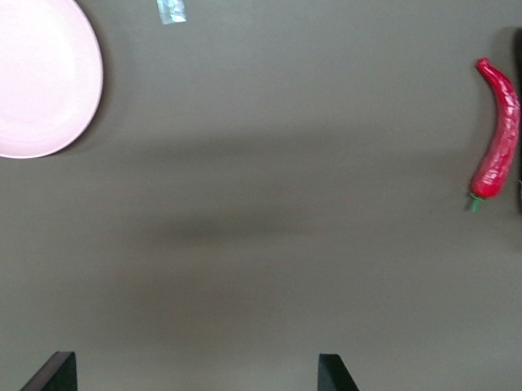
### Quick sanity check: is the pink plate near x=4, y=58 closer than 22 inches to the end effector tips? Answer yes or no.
yes

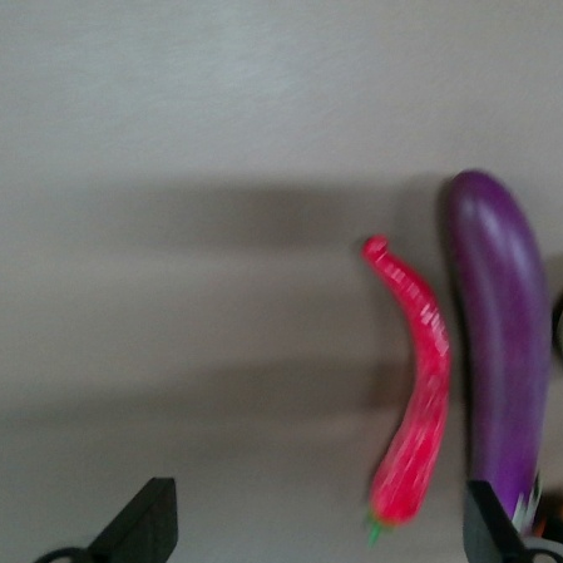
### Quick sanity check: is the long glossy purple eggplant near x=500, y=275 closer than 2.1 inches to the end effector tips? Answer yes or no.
no

